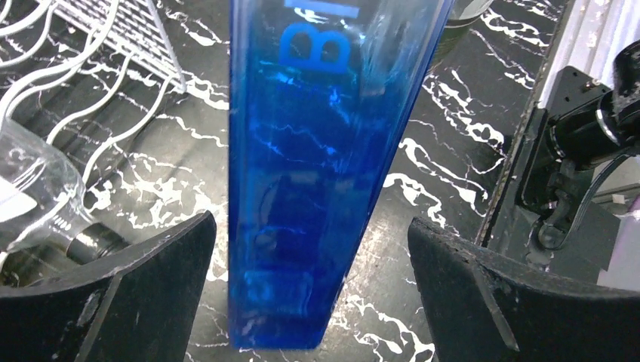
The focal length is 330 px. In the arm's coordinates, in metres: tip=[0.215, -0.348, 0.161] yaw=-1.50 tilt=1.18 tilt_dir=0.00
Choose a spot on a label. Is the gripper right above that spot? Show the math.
Label: at (19, 204)
Spot straight below the gripper: (308, 222)
Error right in the image: about -0.208 m
Error up in the image: about 0.032 m
Image right, in the arm's axes = (cos(yaw), sin(yaw)) = (cos(-1.50), sin(-1.50)) = (0.071, -0.997)
Image up, in the arm's axes = (-sin(yaw), cos(yaw)) = (0.997, 0.071)
Move = error right * image right + error up * image up = -0.208 * (0.071, -0.997) + 0.032 * (0.997, 0.071) = (0.017, 0.210) m
New position = tip + move = (0.215, -0.348) + (0.017, 0.210) = (0.232, -0.138) m
Distance to move = sqrt(0.017^2 + 0.210^2) = 0.211 m
Lined up (within 0.02 m)? 0.211 >= 0.02, so no
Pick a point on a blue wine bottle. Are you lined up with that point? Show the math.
Blue wine bottle: at (332, 152)
Spot straight below the gripper: (308, 222)
Error right in the image: about 0.002 m
Error up in the image: about 0.019 m
Image right, in the arm's axes = (cos(yaw), sin(yaw)) = (cos(-1.50), sin(-1.50)) = (0.071, -0.997)
Image up, in the arm's axes = (-sin(yaw), cos(yaw)) = (0.997, 0.071)
Move = error right * image right + error up * image up = 0.002 * (0.071, -0.997) + 0.019 * (0.997, 0.071) = (0.019, -0.001) m
New position = tip + move = (0.215, -0.348) + (0.019, -0.001) = (0.234, -0.349) m
Distance to move = sqrt(0.019^2 + (-0.001)^2) = 0.019 m
Lined up (within 0.02 m)? 0.019 < 0.02, so yes
